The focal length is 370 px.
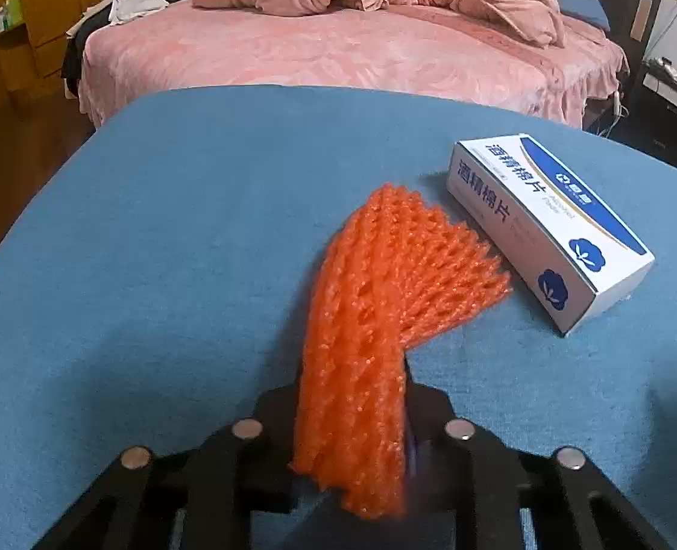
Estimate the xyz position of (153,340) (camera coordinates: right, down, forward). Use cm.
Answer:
(-7.4, 2.6, 13.3)

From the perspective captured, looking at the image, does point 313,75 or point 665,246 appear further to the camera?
point 313,75

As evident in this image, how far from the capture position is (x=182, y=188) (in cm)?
19.3

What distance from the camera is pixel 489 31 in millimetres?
719

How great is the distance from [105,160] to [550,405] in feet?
0.97

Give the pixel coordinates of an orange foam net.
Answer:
(381, 311)

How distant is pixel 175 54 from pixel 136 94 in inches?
4.44

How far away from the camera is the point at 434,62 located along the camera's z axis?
49.7 cm

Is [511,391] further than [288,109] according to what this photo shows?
No

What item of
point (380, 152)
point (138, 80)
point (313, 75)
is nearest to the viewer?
point (380, 152)

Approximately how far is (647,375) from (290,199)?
0.654ft

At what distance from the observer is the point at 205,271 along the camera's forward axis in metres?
0.16

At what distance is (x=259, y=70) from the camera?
412 millimetres

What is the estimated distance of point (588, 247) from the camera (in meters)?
0.13

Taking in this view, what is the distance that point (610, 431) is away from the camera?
109 mm

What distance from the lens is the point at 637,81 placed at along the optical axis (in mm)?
1068

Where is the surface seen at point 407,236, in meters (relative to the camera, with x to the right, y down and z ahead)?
(0.026, -0.015, 0.140)

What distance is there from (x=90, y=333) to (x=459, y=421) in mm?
146

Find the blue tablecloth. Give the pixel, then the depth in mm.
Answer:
(158, 262), 158 mm
